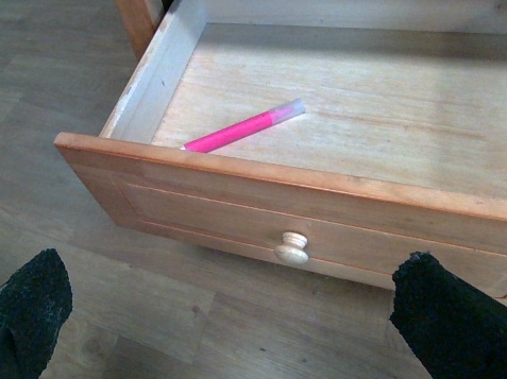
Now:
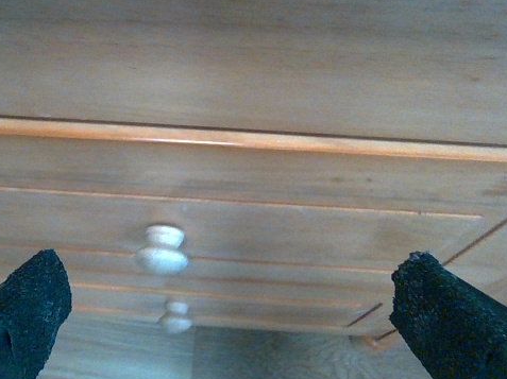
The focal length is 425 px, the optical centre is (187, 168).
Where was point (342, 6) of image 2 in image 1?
out of view
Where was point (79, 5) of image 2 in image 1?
out of view
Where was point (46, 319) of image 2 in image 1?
on the gripper
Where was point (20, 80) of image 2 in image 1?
out of view
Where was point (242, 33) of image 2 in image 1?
out of view
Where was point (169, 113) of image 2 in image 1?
out of view
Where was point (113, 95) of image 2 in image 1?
out of view
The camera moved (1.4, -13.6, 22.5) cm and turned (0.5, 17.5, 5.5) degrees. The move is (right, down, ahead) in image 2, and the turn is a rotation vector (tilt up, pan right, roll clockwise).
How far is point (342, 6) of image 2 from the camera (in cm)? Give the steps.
In image 1: out of view, so can't triangulate
Estimated depth ≈ 9.9 cm
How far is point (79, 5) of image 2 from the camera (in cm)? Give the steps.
In image 1: out of view, so can't triangulate
Estimated depth ≈ 10.5 cm
